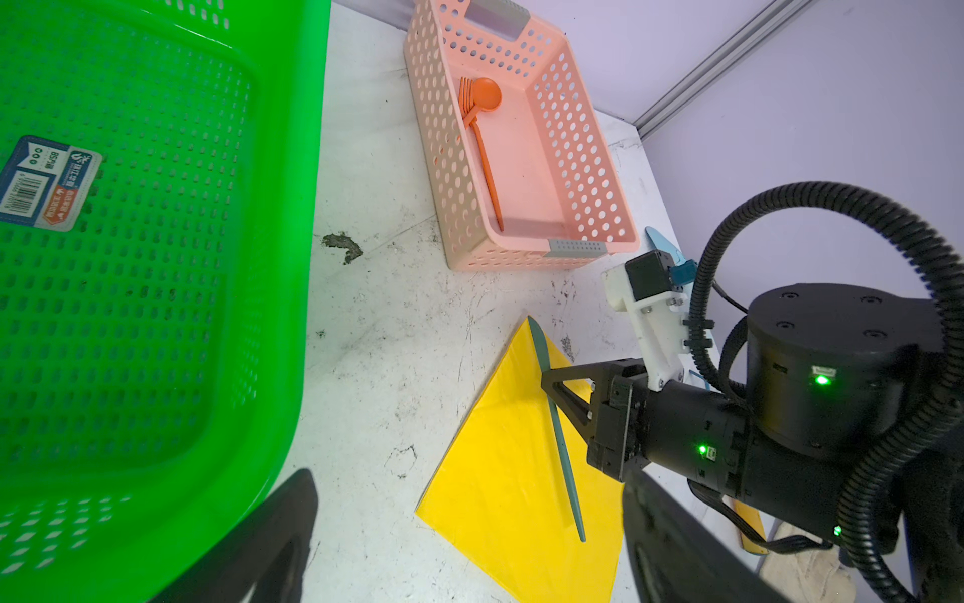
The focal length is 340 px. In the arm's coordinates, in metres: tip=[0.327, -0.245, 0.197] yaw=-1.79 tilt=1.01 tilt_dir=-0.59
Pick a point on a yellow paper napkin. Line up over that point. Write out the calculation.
Yellow paper napkin: at (506, 501)
Spot straight below the gripper: (340, 481)
Error right in the picture ≈ 0.136 m
Error up in the picture ≈ -0.016 m
Picture right, in the arm's axes = (cos(yaw), sin(yaw)) = (cos(-1.79), sin(-1.79)) = (-0.217, -0.976)
Picture up, in the arm's axes = (-sin(yaw), cos(yaw)) = (0.976, -0.217)
Move = error right · picture right + error up · picture up = 0.136 · (-0.217, -0.976) + (-0.016) · (0.976, -0.217) = (-0.045, -0.129) m
Target = tip + move = (0.327, -0.245) + (-0.045, -0.129) = (0.282, -0.374) m
Distance to move = √((-0.045)² + (-0.129)²) = 0.137 m
Already lined up (within 0.02 m)? 0.137 ≥ 0.02, so no
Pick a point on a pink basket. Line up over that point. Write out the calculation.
Pink basket: at (574, 131)
Spot straight below the gripper: (340, 481)
Error right in the picture ≈ 0.213 m
Error up in the picture ≈ 0.369 m
Picture right, in the arm's axes = (cos(yaw), sin(yaw)) = (cos(-1.79), sin(-1.79)) = (-0.217, -0.976)
Picture up, in the arm's axes = (-sin(yaw), cos(yaw)) = (0.976, -0.217)
Move = error right · picture right + error up · picture up = 0.213 · (-0.217, -0.976) + 0.369 · (0.976, -0.217) = (0.314, -0.288) m
Target = tip + move = (0.327, -0.245) + (0.314, -0.288) = (0.641, -0.533) m
Distance to move = √(0.314² + (-0.288)²) = 0.426 m
Already lined up (within 0.02 m)? 0.426 ≥ 0.02, so no
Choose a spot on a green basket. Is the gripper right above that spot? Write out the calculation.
Green basket: at (156, 262)
Spot straight below the gripper: (340, 481)
Error right in the picture ≈ -0.133 m
Error up in the picture ≈ 0.119 m
Picture right, in the arm's axes = (cos(yaw), sin(yaw)) = (cos(-1.79), sin(-1.79)) = (-0.217, -0.976)
Picture up, in the arm's axes = (-sin(yaw), cos(yaw)) = (0.976, -0.217)
Move = error right · picture right + error up · picture up = -0.133 · (-0.217, -0.976) + 0.119 · (0.976, -0.217) = (0.145, 0.104) m
Target = tip + move = (0.327, -0.245) + (0.145, 0.104) = (0.472, -0.141) m
Distance to move = √(0.145² + 0.104²) = 0.178 m
Lined up (within 0.02 m)? 0.178 ≥ 0.02, so no
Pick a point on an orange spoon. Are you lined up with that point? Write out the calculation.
Orange spoon: at (486, 94)
Spot straight below the gripper: (340, 481)
Error right in the picture ≈ 0.103 m
Error up in the picture ≈ 0.401 m
Picture right, in the arm's axes = (cos(yaw), sin(yaw)) = (cos(-1.79), sin(-1.79)) = (-0.217, -0.976)
Picture up, in the arm's axes = (-sin(yaw), cos(yaw)) = (0.976, -0.217)
Move = error right · picture right + error up · picture up = 0.103 · (-0.217, -0.976) + 0.401 · (0.976, -0.217) = (0.369, -0.188) m
Target = tip + move = (0.327, -0.245) + (0.369, -0.188) = (0.696, -0.433) m
Distance to move = √(0.369² + (-0.188)²) = 0.414 m
Lined up (within 0.02 m)? 0.414 ≥ 0.02, so no
